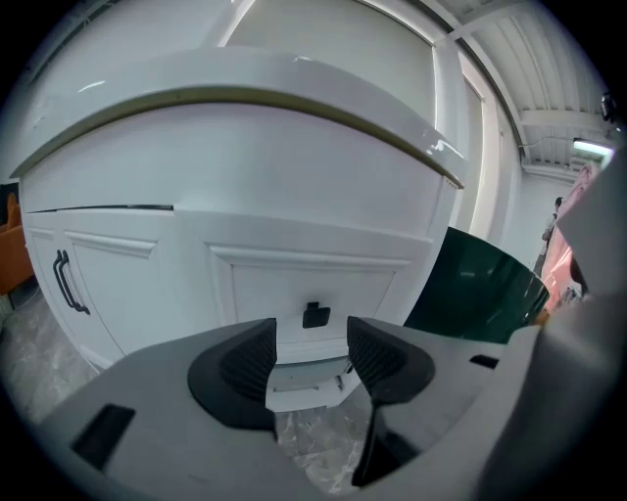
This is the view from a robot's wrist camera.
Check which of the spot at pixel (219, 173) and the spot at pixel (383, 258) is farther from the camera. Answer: The spot at pixel (383, 258)
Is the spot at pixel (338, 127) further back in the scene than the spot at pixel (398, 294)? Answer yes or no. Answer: No
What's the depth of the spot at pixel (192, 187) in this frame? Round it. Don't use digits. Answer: Ten centimetres
